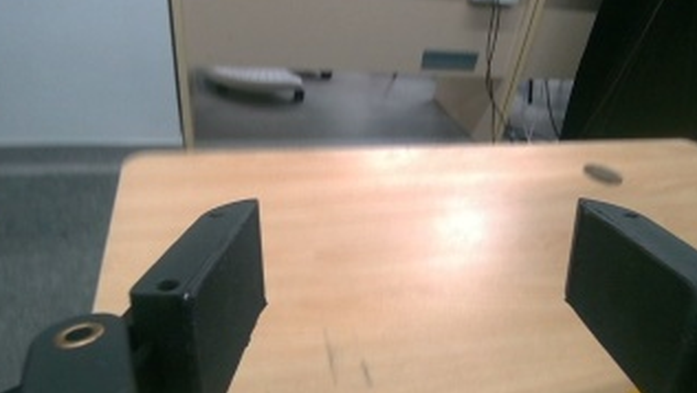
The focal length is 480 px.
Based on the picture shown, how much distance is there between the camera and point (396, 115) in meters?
2.165

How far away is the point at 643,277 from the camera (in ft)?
0.256

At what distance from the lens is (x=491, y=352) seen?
333 mm

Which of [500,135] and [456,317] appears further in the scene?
[500,135]

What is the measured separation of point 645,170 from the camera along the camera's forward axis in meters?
0.614

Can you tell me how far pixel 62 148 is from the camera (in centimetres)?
151.1

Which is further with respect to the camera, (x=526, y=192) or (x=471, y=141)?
(x=471, y=141)

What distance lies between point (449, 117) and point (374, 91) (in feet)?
1.334

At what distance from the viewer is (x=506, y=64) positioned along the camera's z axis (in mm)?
1746

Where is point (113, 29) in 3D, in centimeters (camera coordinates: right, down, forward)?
(-65.1, -46.4, 135.4)

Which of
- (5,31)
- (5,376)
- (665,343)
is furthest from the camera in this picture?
(5,31)

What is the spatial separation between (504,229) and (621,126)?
137.4 cm

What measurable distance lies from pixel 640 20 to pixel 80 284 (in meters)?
1.714

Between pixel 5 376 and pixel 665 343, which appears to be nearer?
pixel 665 343

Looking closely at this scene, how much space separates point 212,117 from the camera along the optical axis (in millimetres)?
1932

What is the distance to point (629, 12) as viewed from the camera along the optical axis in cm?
142.0

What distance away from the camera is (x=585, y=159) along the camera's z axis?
61.8 cm

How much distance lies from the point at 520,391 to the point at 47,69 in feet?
4.949

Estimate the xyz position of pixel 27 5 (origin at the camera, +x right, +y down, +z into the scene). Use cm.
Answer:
(-82.8, -49.5, 126.9)

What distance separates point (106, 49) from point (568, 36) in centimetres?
155.1

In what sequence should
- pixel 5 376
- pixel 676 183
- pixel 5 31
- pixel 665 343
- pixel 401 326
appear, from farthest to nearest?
pixel 5 31 → pixel 5 376 → pixel 676 183 → pixel 401 326 → pixel 665 343

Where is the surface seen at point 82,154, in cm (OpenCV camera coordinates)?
(-83.6, -13.1, 153.7)

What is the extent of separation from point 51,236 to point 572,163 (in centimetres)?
126.4
